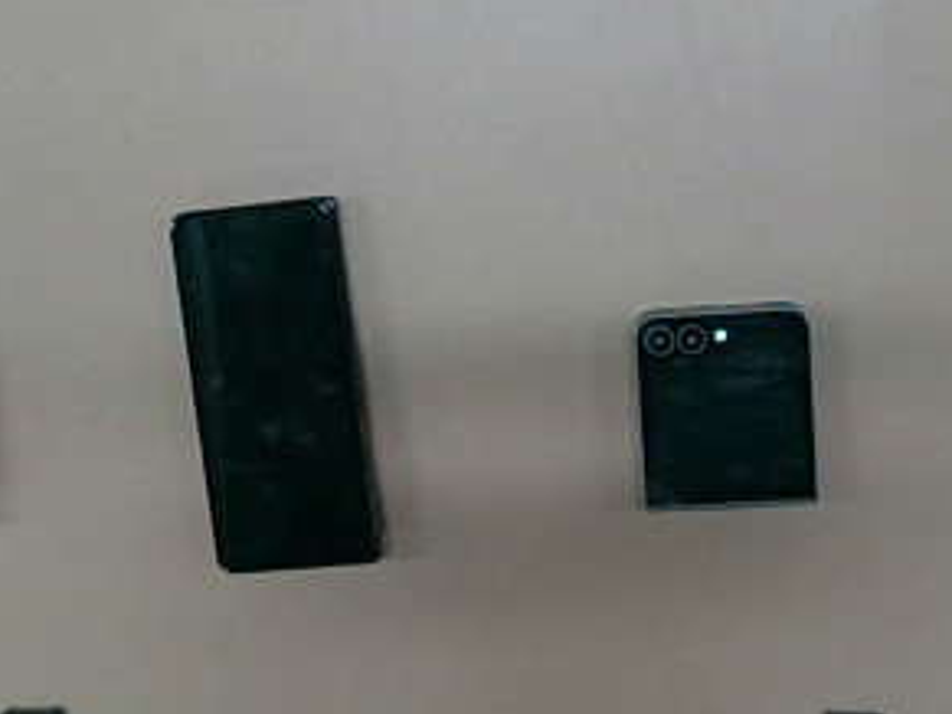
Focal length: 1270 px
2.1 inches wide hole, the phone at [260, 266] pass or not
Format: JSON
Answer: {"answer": false}
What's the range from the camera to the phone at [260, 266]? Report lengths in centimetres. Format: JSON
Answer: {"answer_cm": 53.0}
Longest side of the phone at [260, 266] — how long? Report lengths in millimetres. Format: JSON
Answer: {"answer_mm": 158}
